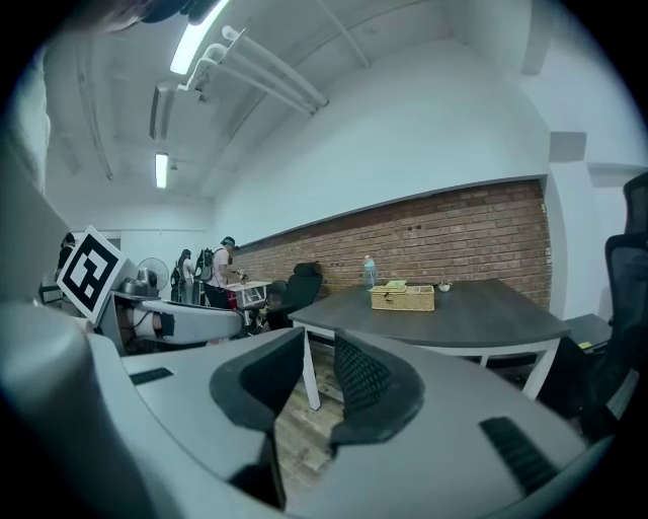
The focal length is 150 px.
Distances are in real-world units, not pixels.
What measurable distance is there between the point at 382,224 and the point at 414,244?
32.2 centimetres

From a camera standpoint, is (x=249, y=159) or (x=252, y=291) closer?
(x=252, y=291)

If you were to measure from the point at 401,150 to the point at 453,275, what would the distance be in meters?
1.030

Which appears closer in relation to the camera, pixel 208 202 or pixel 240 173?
pixel 240 173

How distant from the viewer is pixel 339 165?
51.81 inches

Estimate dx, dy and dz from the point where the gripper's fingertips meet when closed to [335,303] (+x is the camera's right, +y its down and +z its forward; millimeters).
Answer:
(85, 251, 844)

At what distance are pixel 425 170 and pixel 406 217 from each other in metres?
0.387

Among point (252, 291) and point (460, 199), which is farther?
point (252, 291)

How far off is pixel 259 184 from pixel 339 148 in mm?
1452

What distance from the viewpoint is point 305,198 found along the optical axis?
160.3 centimetres

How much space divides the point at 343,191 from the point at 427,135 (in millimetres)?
832

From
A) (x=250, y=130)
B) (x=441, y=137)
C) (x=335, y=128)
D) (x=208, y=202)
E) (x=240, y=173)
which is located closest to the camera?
(x=441, y=137)

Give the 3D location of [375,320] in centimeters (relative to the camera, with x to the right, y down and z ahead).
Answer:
(22.9, 28.7, 62.9)

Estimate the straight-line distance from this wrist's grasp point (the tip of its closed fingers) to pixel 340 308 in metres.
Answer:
0.794

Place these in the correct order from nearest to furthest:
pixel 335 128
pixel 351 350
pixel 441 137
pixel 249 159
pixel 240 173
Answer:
pixel 351 350, pixel 441 137, pixel 335 128, pixel 249 159, pixel 240 173

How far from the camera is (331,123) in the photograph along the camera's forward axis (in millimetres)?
1324

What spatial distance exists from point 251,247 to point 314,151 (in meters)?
1.977

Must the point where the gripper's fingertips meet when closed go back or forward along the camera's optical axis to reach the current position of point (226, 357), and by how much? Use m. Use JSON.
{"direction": "back", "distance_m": 0.052}

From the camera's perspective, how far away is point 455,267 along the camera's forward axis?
3.047ft

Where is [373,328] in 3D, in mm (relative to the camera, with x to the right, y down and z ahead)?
(199, 293, 565)

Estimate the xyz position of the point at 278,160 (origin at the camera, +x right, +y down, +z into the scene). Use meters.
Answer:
(-0.612, -1.312, 1.866)

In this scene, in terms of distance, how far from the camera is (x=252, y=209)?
2.332 meters

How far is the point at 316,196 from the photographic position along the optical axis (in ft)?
4.946

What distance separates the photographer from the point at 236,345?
6.7 cm

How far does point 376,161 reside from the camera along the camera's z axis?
1.111 meters

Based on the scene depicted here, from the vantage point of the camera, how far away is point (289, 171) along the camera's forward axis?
1742 mm

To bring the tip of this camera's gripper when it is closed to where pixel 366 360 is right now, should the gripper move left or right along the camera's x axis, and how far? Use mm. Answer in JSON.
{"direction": "right", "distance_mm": 30}
